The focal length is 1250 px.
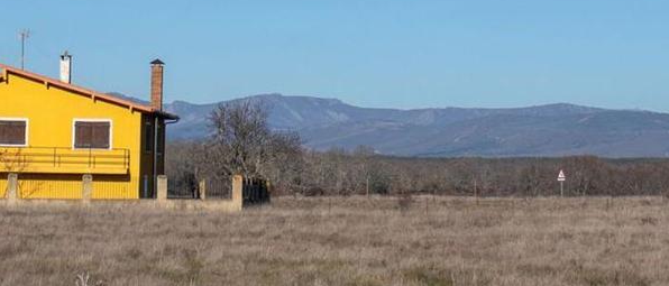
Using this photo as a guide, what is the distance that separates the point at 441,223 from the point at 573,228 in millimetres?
4454

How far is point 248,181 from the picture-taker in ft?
186

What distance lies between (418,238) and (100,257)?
9.48m

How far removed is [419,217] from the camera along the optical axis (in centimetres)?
4116

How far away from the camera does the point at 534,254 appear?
25.6 metres

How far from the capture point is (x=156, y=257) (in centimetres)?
2399

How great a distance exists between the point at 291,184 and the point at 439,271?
57888mm

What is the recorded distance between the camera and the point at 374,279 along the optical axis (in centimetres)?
1938

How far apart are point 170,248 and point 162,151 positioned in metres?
28.6

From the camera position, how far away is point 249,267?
860 inches

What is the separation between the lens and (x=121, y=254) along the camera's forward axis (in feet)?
80.6

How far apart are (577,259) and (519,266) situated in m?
2.04

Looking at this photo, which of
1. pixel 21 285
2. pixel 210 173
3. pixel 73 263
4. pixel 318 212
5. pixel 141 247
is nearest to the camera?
pixel 21 285

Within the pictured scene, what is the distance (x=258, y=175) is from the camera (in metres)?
72.1

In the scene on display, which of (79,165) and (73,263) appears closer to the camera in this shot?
(73,263)

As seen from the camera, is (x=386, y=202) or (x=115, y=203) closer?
(x=115, y=203)

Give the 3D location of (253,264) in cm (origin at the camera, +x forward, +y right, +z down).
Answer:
(2259, -146, 218)

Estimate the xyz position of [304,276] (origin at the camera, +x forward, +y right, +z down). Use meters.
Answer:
(19.99, -0.47, 2.13)

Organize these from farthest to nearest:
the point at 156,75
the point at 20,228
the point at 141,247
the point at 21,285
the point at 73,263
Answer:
the point at 156,75
the point at 20,228
the point at 141,247
the point at 73,263
the point at 21,285

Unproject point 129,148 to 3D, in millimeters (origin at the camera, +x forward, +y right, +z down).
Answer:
(49997, -8047, 233)

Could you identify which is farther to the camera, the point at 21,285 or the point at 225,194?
the point at 225,194

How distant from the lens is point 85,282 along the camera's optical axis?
10928 mm

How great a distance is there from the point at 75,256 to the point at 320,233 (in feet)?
33.0
